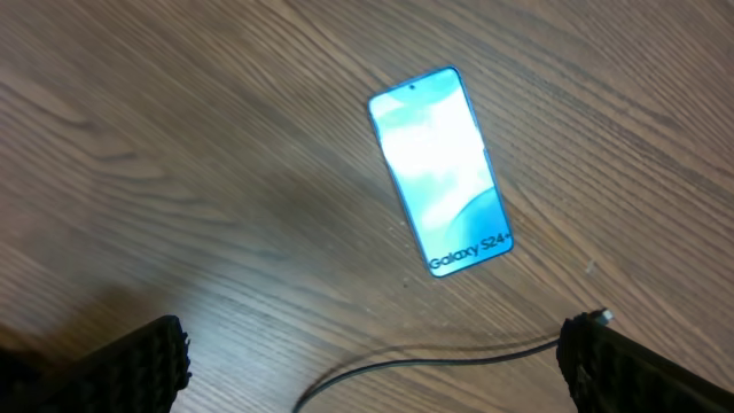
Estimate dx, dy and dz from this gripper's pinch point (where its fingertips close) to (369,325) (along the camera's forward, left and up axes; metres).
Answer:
(0.226, -0.003, -0.068)

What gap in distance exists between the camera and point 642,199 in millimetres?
315

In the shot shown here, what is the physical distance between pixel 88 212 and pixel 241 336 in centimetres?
15.7

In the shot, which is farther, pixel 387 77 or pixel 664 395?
pixel 387 77

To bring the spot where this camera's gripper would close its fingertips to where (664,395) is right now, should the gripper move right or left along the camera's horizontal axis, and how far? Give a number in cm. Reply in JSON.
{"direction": "right", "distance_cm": 5.0}

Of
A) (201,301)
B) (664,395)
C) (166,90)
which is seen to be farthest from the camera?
(201,301)

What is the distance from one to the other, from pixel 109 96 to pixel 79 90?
2.2 centimetres

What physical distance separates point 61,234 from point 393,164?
10.67 inches

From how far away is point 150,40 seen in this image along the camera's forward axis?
27.5cm

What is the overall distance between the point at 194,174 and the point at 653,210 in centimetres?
38.4

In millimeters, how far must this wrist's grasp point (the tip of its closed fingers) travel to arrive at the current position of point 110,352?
55

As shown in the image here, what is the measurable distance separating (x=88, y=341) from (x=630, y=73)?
19.60 inches

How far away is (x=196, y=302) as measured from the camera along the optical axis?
31.0 centimetres

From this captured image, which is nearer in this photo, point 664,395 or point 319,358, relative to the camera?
point 664,395

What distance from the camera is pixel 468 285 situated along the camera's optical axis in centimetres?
32.0

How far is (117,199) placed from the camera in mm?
293

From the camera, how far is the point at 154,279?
30.5 cm

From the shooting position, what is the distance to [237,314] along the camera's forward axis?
0.31m

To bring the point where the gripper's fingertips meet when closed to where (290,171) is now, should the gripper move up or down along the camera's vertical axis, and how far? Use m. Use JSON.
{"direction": "up", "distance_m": 0.062}

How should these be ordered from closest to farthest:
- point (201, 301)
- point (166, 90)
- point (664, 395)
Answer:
point (664, 395)
point (166, 90)
point (201, 301)

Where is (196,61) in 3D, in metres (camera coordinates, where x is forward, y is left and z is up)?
(0.279, 0.129, 0.110)

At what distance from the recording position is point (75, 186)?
0.29 m

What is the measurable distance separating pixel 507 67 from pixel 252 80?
19.8 centimetres

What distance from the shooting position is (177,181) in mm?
293

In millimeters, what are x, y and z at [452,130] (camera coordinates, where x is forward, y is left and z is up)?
(288, -65, 59)

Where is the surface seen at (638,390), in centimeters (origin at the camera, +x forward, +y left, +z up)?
(6.6, -4.8, -3.3)
